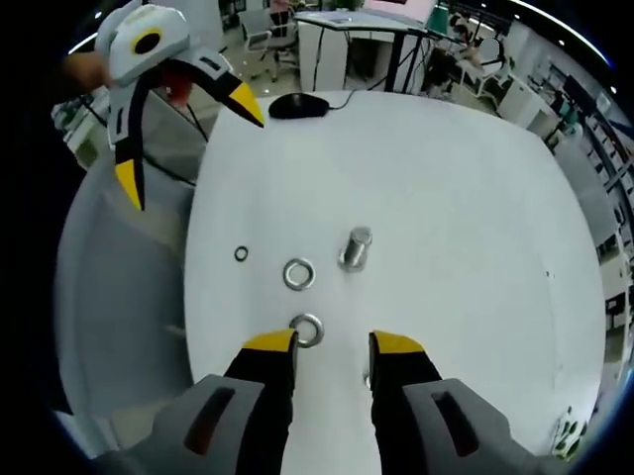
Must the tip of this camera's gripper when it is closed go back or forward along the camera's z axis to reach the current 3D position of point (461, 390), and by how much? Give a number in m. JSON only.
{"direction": "back", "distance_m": 0.081}

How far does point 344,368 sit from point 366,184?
0.229m

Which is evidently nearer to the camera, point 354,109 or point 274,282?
point 274,282

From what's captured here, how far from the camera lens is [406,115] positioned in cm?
35.2

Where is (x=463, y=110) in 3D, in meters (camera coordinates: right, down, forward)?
(0.375, -0.357, 0.393)

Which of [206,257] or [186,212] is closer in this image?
[206,257]

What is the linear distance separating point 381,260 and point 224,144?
31.7 centimetres

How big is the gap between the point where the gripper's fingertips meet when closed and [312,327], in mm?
84

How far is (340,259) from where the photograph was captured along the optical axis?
0.749ft

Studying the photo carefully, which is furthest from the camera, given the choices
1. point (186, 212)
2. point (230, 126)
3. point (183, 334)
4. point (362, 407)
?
point (230, 126)

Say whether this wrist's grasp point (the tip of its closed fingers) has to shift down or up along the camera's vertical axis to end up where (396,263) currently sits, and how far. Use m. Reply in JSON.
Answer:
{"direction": "up", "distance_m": 0.037}

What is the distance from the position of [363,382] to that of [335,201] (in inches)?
8.49

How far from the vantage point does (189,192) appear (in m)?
0.276

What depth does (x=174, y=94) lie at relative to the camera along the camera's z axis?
134mm

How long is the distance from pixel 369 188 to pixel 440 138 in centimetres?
21.8

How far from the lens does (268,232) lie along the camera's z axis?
0.806ft

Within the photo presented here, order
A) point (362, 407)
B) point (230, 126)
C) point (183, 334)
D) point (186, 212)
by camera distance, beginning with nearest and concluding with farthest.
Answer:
1. point (362, 407)
2. point (183, 334)
3. point (186, 212)
4. point (230, 126)

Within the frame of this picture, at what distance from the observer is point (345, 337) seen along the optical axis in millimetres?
200

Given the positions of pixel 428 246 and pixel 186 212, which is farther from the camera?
pixel 186 212

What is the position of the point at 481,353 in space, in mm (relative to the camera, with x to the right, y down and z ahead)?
(202, 144, 184)

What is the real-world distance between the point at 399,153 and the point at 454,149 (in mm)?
131

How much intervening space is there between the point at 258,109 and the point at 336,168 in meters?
0.147

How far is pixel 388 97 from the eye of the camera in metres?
0.378

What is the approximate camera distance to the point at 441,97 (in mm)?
1488

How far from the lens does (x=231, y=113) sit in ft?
1.154

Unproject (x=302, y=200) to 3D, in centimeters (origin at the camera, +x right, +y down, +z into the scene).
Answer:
(-2.8, -5.3, 26.3)

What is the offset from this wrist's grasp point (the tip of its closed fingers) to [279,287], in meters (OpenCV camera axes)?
(-0.053, -0.012, 0.095)
